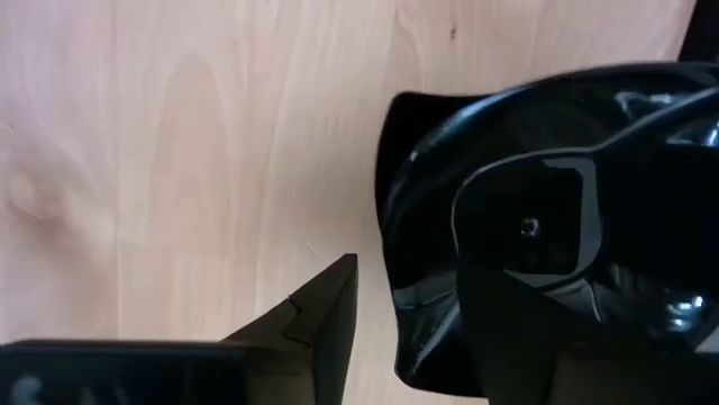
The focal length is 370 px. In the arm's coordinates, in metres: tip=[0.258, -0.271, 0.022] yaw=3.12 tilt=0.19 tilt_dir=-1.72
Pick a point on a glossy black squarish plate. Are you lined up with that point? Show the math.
Glossy black squarish plate: pixel (539, 203)
Going straight down, the gripper lands at: (396, 269)
Offset right in the picture ≈ 0.039 m
Offset up in the picture ≈ 0.021 m
Picture right, in the arm's axes = (cos(yaw), sin(yaw)) = (cos(3.12), sin(3.12)) = (-1.000, 0.022)
Picture up, in the arm's axes = (-sin(yaw), cos(yaw)) = (-0.022, -1.000)
Move = offset right · picture right + offset up · picture up = 0.039 · (-1.000, 0.022) + 0.021 · (-0.022, -1.000) = (-0.039, -0.020) m
Goal = tip + move = (0.258, -0.271) + (-0.039, -0.020) = (0.219, -0.291) m
Length of the move = √((-0.039)² + (-0.020)²) = 0.044 m
Lined up (within 0.02 m)? 0.044 ≥ 0.02, so no
